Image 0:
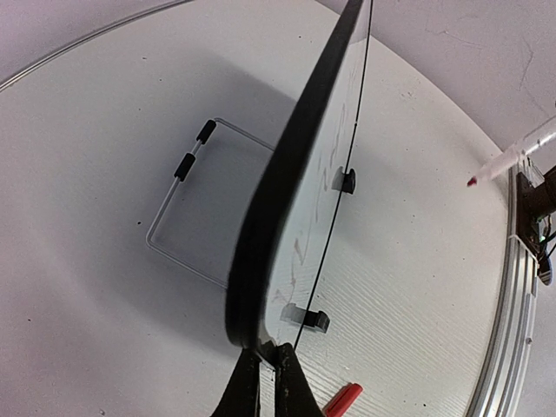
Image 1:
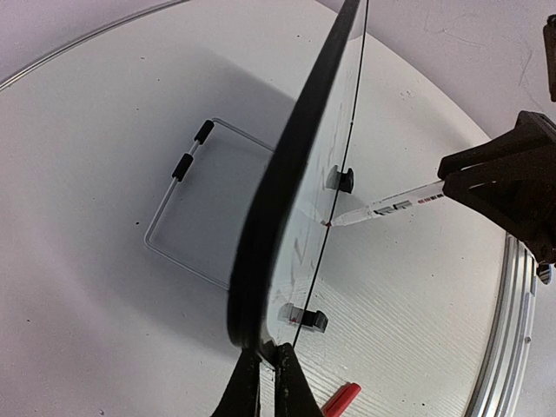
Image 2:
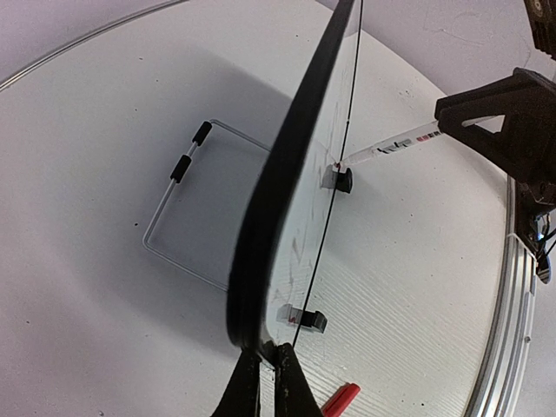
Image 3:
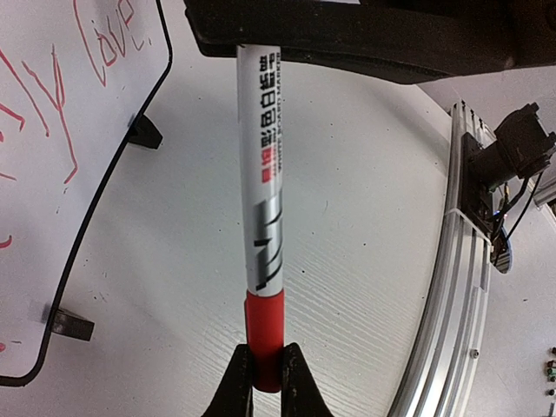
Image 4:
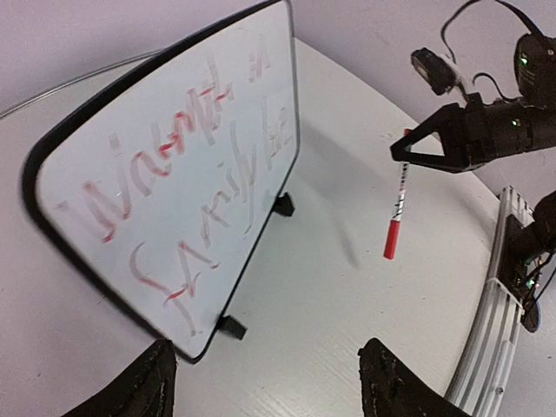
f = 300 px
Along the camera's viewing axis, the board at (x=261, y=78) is 23.2 centimeters out.
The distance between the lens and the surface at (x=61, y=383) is 18.4 centimeters.
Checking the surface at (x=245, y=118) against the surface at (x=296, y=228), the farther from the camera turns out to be the surface at (x=296, y=228).
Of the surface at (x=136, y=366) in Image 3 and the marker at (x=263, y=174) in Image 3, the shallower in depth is the marker at (x=263, y=174) in Image 3.
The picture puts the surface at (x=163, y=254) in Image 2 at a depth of 24.1 centimeters.
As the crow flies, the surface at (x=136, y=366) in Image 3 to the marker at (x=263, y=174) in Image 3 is 17.2 centimeters.
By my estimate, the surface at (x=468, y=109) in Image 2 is 15.4 centimeters from the camera.
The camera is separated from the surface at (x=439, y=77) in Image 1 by 56.2 centimeters.
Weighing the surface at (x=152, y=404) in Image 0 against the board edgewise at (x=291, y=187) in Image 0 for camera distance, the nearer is the board edgewise at (x=291, y=187) in Image 0.
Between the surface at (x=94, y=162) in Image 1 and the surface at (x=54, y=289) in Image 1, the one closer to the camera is the surface at (x=54, y=289) in Image 1.
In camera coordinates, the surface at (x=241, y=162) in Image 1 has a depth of 30.8 centimeters.
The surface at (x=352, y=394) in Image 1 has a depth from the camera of 22.1 centimeters.
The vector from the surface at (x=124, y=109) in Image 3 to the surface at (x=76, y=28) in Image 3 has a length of 7.9 centimeters.
